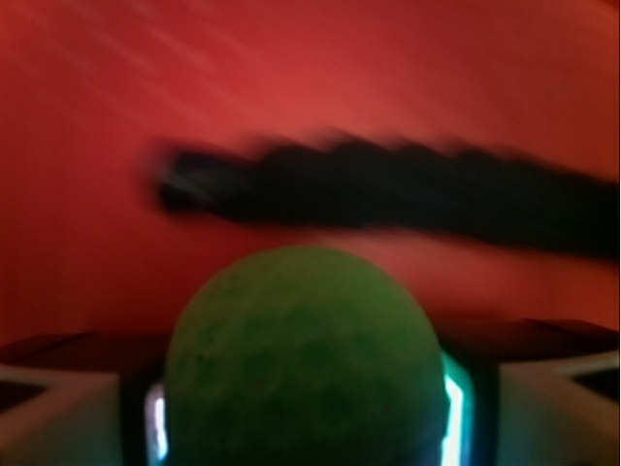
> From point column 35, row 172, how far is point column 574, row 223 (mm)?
142 millimetres
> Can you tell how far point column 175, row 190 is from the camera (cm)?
7.5 centimetres
